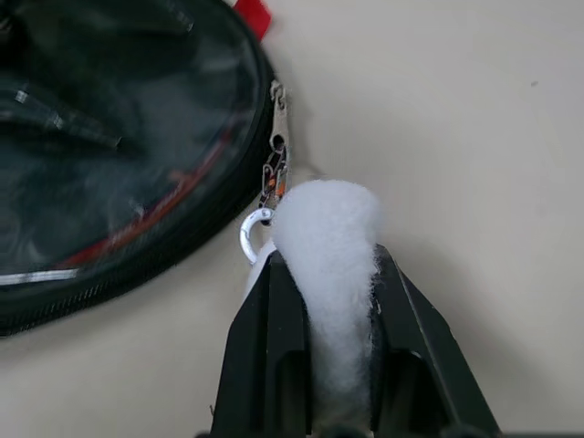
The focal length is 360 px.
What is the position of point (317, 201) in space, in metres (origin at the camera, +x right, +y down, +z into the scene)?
(0.006, -0.004, 0.077)

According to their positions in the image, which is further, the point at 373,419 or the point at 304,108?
the point at 304,108

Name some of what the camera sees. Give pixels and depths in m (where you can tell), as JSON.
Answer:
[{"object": "white fluffy pompom", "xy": [328, 239], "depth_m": 0.071}, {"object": "metal ring", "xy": [253, 234]}]

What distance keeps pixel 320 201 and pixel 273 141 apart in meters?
0.069

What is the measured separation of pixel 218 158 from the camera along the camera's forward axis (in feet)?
0.417

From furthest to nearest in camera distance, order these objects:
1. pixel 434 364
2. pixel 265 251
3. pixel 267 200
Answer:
pixel 267 200 → pixel 265 251 → pixel 434 364

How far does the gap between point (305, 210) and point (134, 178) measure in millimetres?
75

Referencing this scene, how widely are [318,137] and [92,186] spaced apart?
0.087 m

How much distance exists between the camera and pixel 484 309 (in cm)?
12.0

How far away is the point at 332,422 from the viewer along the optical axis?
0.208ft

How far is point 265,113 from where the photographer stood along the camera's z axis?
5.41 inches

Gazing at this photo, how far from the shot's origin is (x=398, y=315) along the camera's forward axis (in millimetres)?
63

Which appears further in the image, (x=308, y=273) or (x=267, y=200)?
(x=267, y=200)

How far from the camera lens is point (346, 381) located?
0.208 ft

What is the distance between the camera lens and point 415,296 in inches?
2.67

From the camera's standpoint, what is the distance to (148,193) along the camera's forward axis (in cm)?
12.1

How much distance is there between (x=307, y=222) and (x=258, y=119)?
0.072 meters

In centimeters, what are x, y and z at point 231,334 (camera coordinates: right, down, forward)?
(-1.0, 2.0, 6.2)
